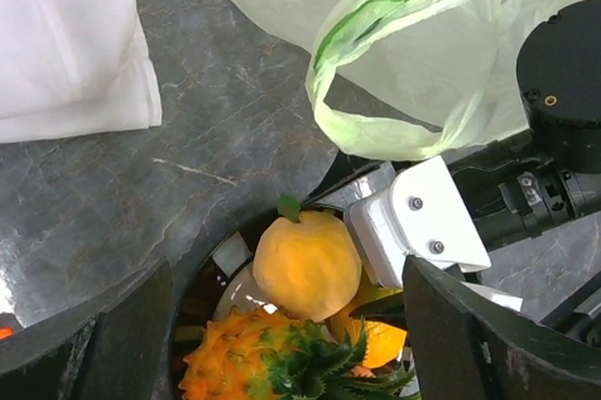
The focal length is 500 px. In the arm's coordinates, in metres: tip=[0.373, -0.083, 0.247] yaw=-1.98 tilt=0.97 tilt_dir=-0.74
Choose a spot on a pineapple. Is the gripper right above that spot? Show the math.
Pineapple: pixel (274, 391)
Going straight down, the gripper lands at: (150, 238)
Error right in the picture ~ 0.050 m
Error up in the picture ~ -0.086 m
Picture right, in the arm's axes = (cos(yaw), sin(yaw)) = (cos(-1.98), sin(-1.98)) = (-0.398, -0.917)
Picture up, in the arm's axes = (-sin(yaw), cos(yaw)) = (0.917, -0.398)
Move = error right * picture right + error up * picture up = 0.050 * (-0.398, -0.917) + (-0.086) * (0.917, -0.398) = (-0.099, -0.012) m
New position = tip + move = (0.373, -0.083) + (-0.099, -0.012) = (0.274, -0.095) m
Length of the move = sqrt((-0.099)**2 + (-0.012)**2) = 0.100 m
Lined up (within 0.02 m)? 0.100 >= 0.02, so no
